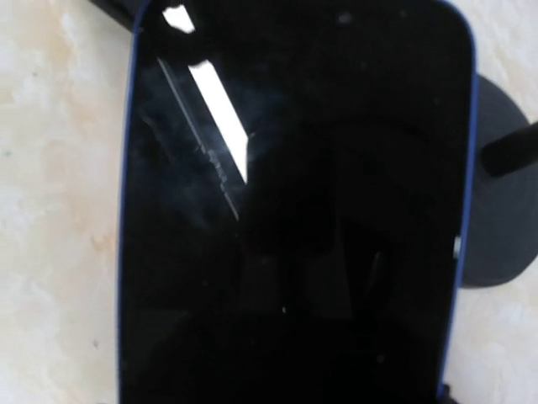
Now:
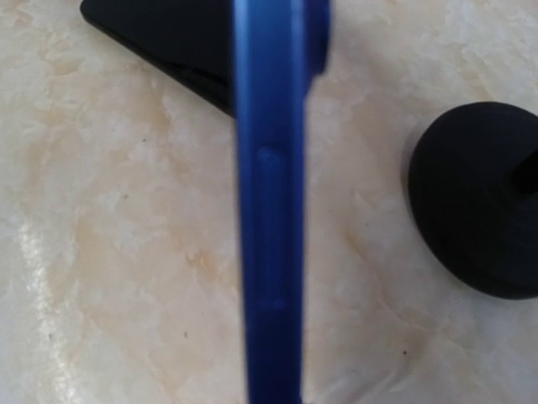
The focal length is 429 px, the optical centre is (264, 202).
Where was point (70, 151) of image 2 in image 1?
out of view
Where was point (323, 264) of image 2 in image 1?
hidden
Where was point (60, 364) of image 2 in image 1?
out of view
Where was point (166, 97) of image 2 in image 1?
[67, 16]
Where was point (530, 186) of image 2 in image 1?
[502, 169]
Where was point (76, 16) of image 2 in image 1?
out of view
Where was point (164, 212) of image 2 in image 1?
[60, 176]
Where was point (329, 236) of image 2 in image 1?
hidden
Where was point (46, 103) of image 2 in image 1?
out of view
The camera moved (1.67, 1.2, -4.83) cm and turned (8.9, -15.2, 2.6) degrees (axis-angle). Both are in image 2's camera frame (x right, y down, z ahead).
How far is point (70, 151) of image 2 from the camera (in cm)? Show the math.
Same point in image 1: out of view, so can't triangulate
Depth ≈ 22.1 cm
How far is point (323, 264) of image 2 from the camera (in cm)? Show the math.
Same point in image 1: hidden, so can't triangulate
Depth ≈ 20.2 cm
